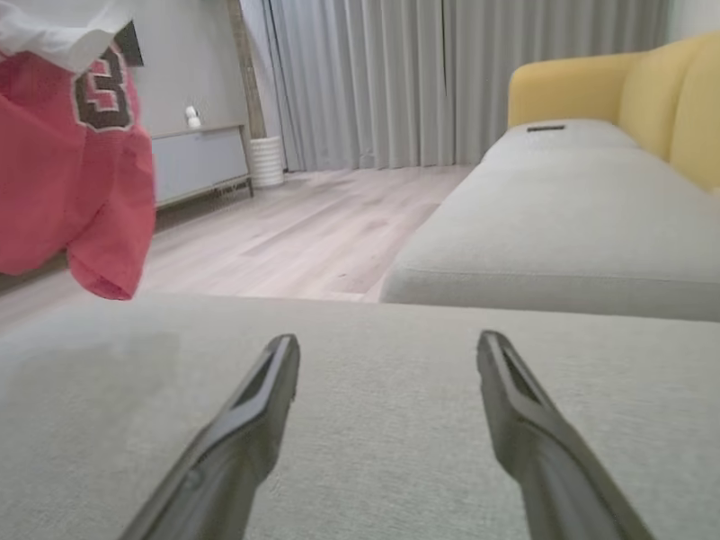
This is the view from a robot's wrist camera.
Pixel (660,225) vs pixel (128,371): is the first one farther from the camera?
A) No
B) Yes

B)

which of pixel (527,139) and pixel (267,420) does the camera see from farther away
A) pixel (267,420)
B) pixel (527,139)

B)

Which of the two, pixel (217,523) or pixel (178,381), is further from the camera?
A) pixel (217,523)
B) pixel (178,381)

B)

